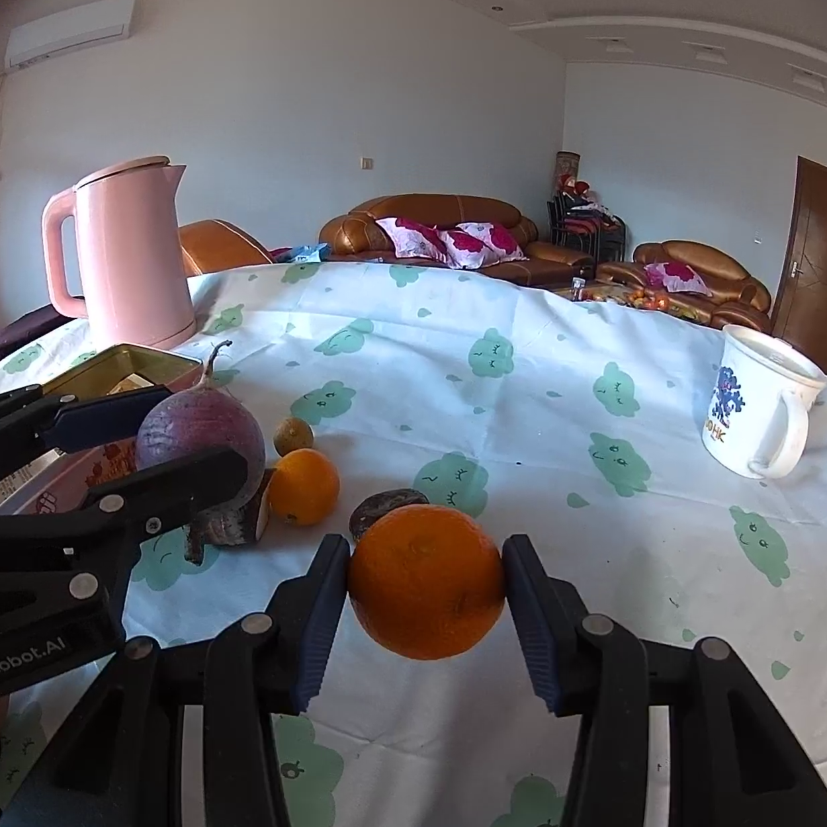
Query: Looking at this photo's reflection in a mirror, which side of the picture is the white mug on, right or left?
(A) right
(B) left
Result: B
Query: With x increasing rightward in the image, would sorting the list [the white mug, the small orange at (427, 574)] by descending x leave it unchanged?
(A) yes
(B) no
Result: A
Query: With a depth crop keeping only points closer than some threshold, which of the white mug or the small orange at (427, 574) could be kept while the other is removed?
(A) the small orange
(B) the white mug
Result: A
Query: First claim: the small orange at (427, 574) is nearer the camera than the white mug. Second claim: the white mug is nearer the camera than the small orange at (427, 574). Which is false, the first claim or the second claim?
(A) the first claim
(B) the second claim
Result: B
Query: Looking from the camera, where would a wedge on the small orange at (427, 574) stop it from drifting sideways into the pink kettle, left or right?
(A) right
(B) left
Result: B
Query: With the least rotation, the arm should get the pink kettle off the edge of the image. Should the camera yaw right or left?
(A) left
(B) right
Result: B
